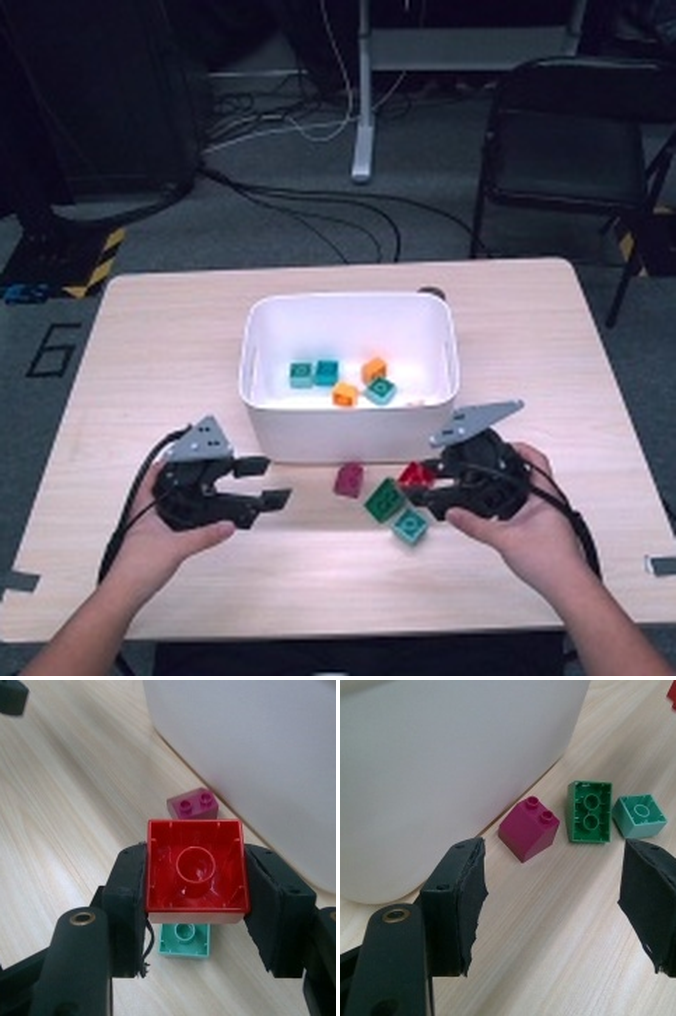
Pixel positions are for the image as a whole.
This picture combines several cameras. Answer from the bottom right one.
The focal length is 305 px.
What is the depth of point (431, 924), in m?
0.077
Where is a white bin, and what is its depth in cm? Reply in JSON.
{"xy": [394, 771], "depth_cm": 11.9}
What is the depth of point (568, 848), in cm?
24.5
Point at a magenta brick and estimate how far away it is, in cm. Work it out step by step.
Location: (531, 829)
Opposite edges: (510, 848), (550, 808)
Size in pixels = √((550 - 510)² + (848 - 808)²) = 57 px
Physical size ≈ 4.2 cm
Depth = focal length · physical size / size in pixels = 305 · 4.2 / 57 = 22.5 cm
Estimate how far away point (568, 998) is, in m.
0.182
